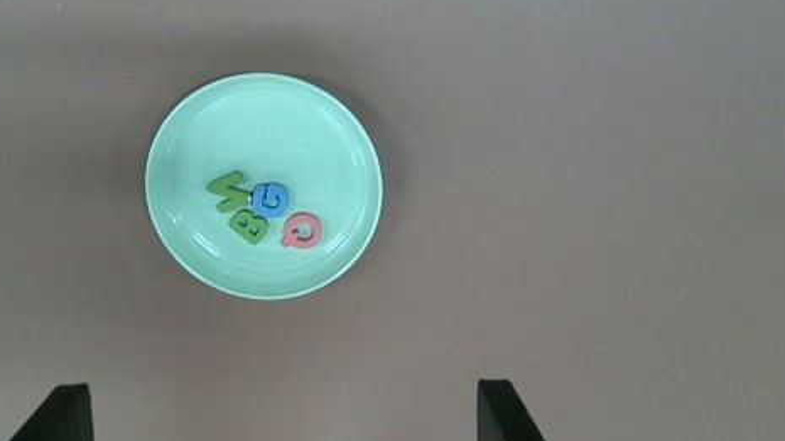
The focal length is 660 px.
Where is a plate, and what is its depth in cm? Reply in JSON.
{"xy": [262, 176], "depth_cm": 56.5}
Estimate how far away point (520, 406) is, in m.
0.132
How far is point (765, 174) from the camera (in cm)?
55.2
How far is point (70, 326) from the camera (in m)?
0.617
